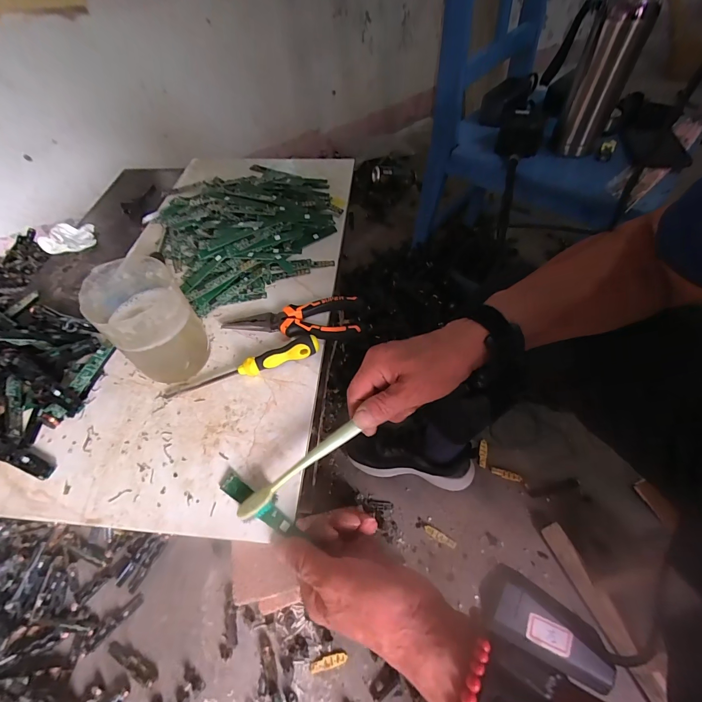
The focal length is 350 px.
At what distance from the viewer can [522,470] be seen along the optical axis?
2.287ft

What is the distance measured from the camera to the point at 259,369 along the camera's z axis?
35.7 cm

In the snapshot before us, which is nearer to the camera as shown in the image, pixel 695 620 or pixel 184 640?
pixel 695 620

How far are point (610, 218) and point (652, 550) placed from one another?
54.9 cm

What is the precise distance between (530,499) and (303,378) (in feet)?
1.842

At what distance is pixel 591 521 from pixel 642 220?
0.557m

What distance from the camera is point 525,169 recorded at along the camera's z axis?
555 millimetres

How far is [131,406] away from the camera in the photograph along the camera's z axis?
0.345 m

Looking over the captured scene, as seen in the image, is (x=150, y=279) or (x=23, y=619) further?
(x=23, y=619)

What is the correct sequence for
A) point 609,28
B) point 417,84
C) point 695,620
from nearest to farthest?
1. point 695,620
2. point 609,28
3. point 417,84

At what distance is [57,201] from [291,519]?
121.2 cm

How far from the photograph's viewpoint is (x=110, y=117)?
3.010ft

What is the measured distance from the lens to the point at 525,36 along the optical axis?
1.911ft

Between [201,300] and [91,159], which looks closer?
[201,300]

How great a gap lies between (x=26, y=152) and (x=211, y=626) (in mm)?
1194

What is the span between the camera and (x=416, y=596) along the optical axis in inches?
8.82

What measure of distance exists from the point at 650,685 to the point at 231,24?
152.1cm

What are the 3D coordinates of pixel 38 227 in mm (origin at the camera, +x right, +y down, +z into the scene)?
(-907, -358, 1007)

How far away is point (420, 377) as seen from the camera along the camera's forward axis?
27.9cm

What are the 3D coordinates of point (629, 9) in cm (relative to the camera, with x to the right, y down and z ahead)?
(34.6, -42.4, 43.1)

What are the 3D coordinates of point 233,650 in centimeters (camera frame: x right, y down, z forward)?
(-19.1, 48.7, 56.4)

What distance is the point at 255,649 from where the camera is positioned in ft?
1.861

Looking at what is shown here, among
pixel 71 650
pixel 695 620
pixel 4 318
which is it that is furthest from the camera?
pixel 71 650
